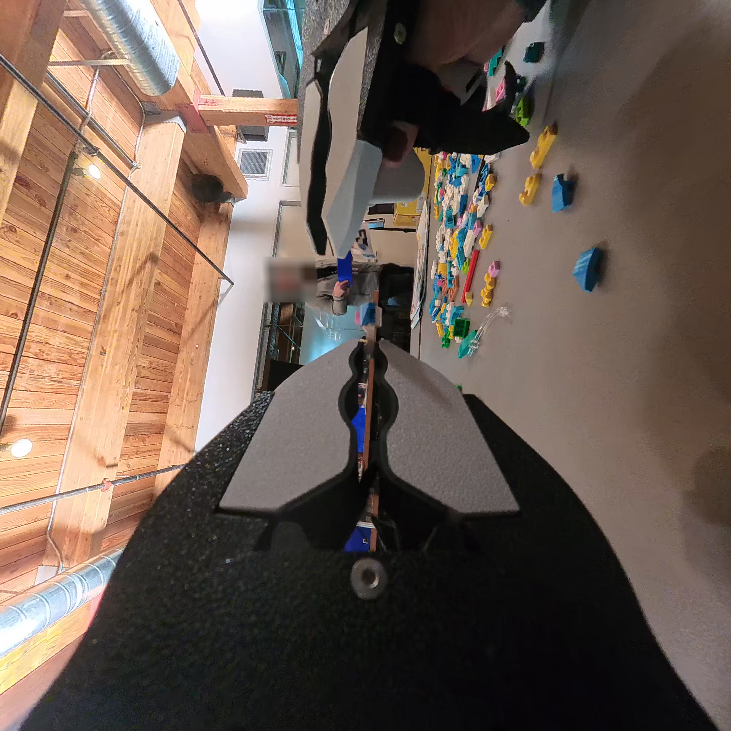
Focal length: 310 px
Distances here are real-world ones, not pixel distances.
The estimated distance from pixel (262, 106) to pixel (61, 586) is 175.6 inches.
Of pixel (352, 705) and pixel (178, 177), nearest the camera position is pixel (352, 705).
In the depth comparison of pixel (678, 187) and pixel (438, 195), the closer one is pixel (678, 187).
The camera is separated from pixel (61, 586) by 76.6 inches.
